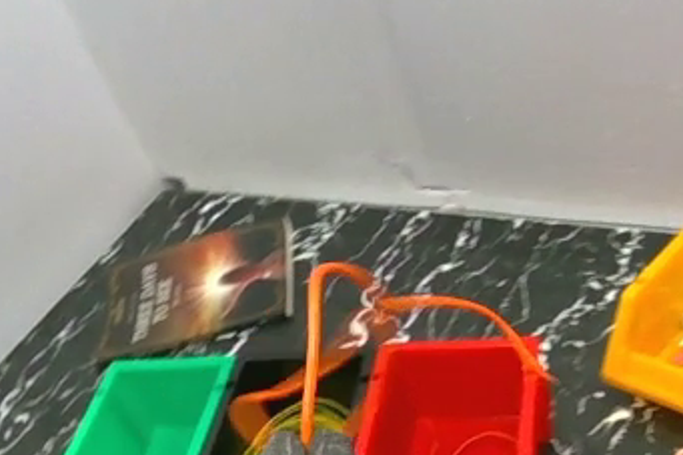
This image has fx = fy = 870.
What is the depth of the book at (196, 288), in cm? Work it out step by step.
Physical span ≈ 20.3 cm
Edges: (109, 312), (291, 263)
Span in pixels = √((291 - 109)² + (312 - 263)²) = 188 px
Distance = focal length · physical span / span in pixels = 870 · 20.3 / 188 = 93.9 cm
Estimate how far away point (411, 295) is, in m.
0.81
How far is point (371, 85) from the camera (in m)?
0.86
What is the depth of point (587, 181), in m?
0.81
